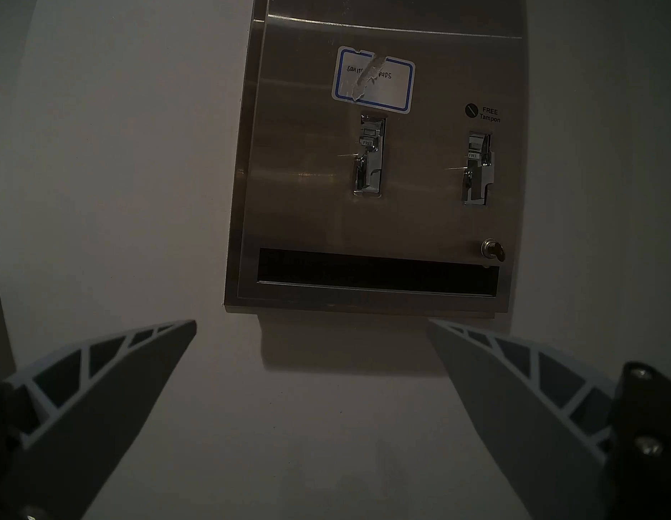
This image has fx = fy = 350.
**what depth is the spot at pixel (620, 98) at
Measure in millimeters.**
479 mm

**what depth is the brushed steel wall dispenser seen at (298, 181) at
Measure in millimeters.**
344 mm

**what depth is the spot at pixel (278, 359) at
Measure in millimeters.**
415 mm

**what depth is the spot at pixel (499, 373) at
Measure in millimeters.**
83 mm

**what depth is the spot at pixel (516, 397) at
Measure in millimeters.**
77 mm

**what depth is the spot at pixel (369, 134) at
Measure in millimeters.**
352 mm

